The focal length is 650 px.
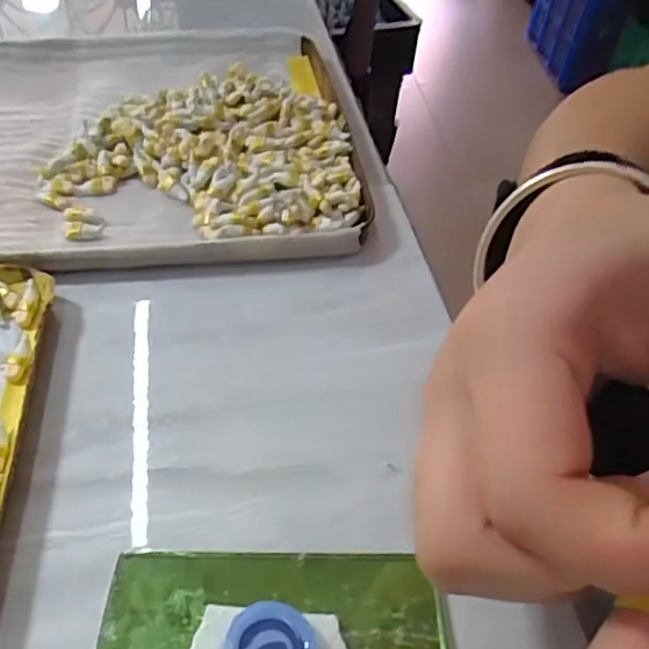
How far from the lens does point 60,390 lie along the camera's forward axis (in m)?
0.246

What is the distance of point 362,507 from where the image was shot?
0.219 metres

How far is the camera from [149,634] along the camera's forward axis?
0.174m

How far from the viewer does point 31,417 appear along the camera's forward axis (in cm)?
23.4

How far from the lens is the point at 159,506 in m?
0.210

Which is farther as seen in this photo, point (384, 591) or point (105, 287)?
point (105, 287)

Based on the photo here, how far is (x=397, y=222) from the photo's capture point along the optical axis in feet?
1.132

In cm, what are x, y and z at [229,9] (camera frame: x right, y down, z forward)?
(-8.4, -25.0, 58.3)

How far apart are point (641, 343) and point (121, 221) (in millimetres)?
255

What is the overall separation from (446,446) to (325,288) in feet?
0.580

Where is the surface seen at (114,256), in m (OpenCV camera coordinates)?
(-0.098, -0.029, 0.298)

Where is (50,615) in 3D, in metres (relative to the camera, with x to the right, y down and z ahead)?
(-0.085, 0.090, 0.179)

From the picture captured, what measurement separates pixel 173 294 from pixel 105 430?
83mm

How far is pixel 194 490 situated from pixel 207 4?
0.482 metres

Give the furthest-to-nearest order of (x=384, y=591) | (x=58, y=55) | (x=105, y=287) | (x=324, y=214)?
(x=58, y=55) → (x=324, y=214) → (x=105, y=287) → (x=384, y=591)

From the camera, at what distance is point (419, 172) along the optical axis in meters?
2.144

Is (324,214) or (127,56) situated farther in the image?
(127,56)

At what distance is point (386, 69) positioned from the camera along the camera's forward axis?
169.5cm

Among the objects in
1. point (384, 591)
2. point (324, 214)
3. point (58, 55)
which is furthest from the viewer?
point (58, 55)

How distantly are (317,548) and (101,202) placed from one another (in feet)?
0.738

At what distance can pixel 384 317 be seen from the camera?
0.300 metres

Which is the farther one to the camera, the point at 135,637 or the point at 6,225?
the point at 6,225

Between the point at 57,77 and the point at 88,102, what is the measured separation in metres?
0.038
